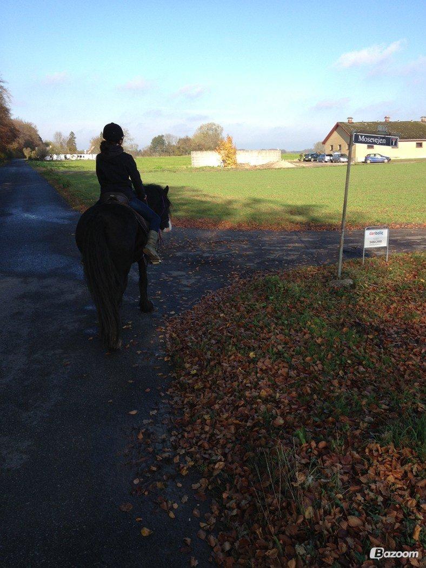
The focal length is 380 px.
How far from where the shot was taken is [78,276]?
30.2 ft

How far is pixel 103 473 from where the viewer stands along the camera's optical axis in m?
3.54

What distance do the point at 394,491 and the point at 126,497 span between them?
2.23 m

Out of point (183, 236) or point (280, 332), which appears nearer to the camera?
point (280, 332)

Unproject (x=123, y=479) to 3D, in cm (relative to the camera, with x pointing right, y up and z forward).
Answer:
(-82, -178, 349)

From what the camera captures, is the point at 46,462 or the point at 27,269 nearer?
the point at 46,462

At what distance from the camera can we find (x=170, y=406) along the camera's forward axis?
4.60 m

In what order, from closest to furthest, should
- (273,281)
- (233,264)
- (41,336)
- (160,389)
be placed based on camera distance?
(160,389), (41,336), (273,281), (233,264)

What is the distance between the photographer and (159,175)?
60562 millimetres

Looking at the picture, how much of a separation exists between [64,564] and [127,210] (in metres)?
4.43

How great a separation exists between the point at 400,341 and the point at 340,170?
56.0 meters

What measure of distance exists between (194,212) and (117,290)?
15.1m

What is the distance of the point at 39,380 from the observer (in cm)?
498

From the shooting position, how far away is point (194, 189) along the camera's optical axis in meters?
34.2

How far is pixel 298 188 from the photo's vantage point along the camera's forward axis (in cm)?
3284

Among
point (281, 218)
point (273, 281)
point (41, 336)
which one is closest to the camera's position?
point (41, 336)

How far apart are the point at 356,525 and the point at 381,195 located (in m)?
26.9

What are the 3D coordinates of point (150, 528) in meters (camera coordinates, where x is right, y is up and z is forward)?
(-0.50, -1.93, 3.02)

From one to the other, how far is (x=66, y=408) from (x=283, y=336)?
3.29 m

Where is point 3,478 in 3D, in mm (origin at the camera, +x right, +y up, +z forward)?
(-1880, -1744, 3434)

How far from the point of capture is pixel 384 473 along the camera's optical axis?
10.8ft

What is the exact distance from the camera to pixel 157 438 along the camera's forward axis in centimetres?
404

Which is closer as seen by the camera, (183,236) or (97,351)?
(97,351)
